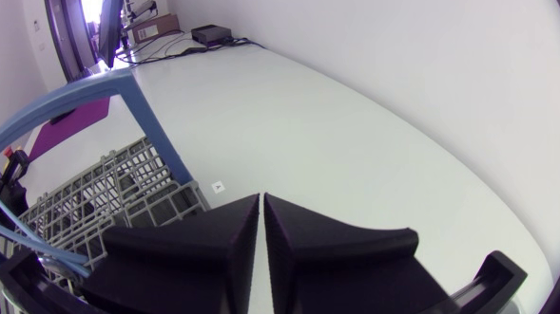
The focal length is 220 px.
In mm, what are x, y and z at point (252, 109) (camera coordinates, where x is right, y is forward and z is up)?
(-54, 421, 94)

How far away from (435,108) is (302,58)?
1.324ft

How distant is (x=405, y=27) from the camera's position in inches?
11.88

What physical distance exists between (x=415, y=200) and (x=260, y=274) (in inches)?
9.05

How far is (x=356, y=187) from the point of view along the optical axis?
286mm

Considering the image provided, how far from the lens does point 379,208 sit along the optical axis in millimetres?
260

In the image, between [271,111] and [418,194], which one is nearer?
[418,194]

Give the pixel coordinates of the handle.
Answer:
[111, 86]

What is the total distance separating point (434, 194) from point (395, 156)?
95 millimetres

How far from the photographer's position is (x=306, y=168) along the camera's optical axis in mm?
312

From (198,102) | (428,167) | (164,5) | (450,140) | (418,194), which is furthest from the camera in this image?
(164,5)

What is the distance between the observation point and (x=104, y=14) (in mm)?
562

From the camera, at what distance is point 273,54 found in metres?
0.653

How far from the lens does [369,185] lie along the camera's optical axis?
28.7cm

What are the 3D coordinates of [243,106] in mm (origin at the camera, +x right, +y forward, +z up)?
(-73, 428, 102)

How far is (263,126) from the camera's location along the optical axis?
0.381 meters

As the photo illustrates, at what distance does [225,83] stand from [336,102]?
27.3cm

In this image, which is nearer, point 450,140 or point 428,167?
point 428,167
